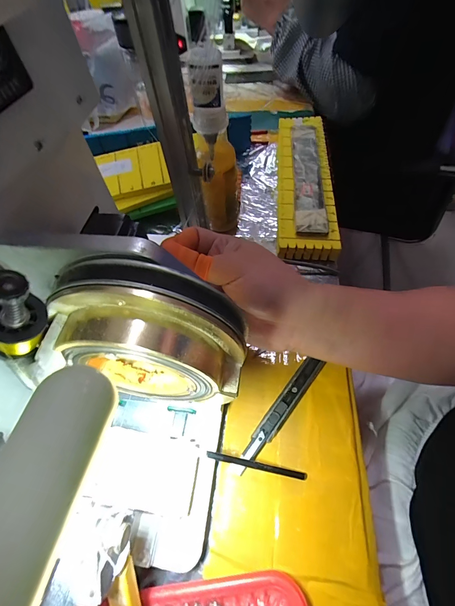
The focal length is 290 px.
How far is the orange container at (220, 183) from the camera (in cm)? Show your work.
Endpoints: (218, 136), (234, 234)
Real size ≈ 13.4 cm
Size in the image = √((234 − 218)² + (234 − 136)²) = 99 px
Distance from the camera = focal length × real size ÷ size in the image = 290 × 13.4 ÷ 99 = 39.3 cm
